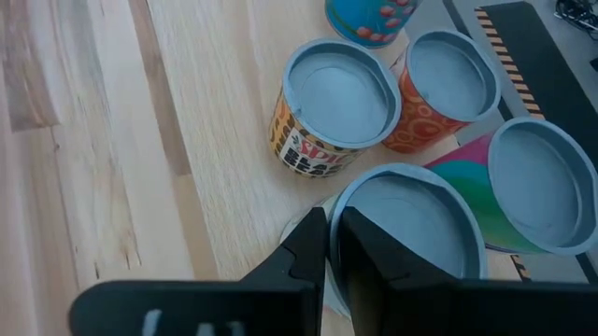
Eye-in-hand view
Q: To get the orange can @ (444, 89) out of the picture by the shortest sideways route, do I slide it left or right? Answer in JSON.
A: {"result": "right"}
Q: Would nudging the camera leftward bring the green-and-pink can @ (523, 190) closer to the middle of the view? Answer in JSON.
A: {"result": "no"}
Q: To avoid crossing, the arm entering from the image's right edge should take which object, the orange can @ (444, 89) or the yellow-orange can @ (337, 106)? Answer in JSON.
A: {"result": "the orange can"}
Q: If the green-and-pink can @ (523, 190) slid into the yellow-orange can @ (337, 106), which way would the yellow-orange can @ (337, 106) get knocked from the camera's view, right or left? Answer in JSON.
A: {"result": "left"}
